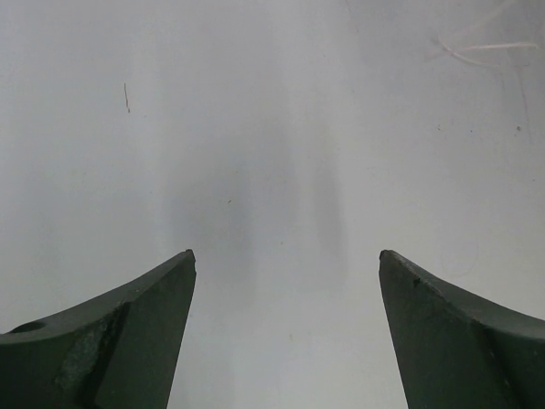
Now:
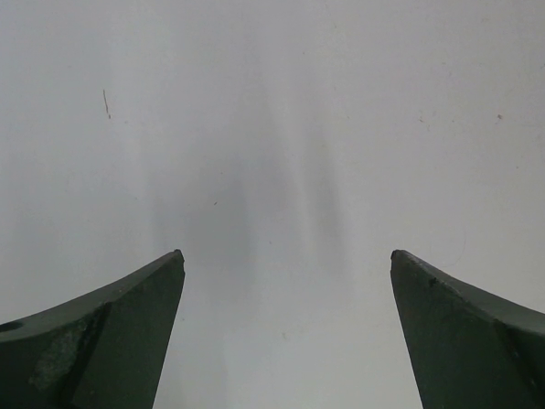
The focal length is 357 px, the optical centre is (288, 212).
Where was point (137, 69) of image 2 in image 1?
[157, 65]
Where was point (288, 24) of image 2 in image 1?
[309, 26]
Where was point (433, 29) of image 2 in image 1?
[455, 37]
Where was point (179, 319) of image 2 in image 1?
[187, 317]
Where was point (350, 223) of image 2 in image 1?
[363, 229]
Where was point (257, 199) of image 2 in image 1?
[270, 200]
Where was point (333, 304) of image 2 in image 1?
[341, 309]
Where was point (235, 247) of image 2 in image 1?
[246, 248]
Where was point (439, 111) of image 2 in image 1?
[457, 120]
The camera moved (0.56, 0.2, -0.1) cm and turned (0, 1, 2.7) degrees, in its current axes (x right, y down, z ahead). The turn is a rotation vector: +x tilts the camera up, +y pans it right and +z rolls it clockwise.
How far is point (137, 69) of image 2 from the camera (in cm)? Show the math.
Same point in image 1: (157, 65)
Lens distortion: small
With the camera's turn undone = (157, 65) rotated by (0, -1, -2.7) degrees = (143, 71)
Parallax in x = 143 − 137 = 6 px, too small to triangulate
Depth ≈ 30.3 cm
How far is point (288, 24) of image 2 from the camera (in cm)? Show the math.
Same point in image 1: (309, 26)
Lens distortion: small
With the camera's turn undone = (309, 26) rotated by (0, -1, -2.7) degrees = (294, 25)
Parallax in x = 294 − 288 = 6 px, too small to triangulate
Depth ≈ 30.7 cm
